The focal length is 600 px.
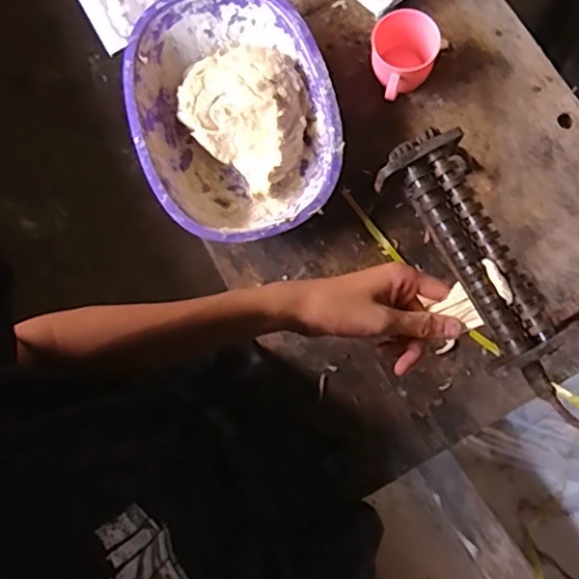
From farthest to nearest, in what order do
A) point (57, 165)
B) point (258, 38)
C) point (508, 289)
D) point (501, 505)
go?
point (57, 165), point (501, 505), point (258, 38), point (508, 289)

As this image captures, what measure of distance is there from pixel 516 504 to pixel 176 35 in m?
1.285

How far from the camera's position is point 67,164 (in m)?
1.678

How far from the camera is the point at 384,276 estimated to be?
0.470 meters

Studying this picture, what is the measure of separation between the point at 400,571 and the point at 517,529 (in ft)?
0.957

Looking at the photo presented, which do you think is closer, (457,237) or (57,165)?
(457,237)

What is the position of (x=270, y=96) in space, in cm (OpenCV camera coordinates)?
(-2.1, -21.3, 65.1)

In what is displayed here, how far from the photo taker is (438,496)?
1251 mm

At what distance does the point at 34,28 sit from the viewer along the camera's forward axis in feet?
5.678

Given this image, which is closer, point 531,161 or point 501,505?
point 531,161

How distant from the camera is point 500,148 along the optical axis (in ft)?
2.256

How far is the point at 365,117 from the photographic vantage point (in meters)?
0.700

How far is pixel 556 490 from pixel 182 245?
108.9 centimetres

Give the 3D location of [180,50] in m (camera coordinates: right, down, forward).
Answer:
(-0.131, -0.289, 0.715)

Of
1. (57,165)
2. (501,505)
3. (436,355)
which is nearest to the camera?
(436,355)

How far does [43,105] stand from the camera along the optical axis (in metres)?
1.711

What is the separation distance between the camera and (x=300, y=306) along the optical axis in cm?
46.3

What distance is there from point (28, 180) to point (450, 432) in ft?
4.637

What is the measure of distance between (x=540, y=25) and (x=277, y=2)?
0.663 metres

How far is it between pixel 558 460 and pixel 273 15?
126.2 centimetres

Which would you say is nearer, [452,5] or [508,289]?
[508,289]

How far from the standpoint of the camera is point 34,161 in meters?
1.676

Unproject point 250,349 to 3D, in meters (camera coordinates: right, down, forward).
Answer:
(-0.041, 0.064, 0.635)
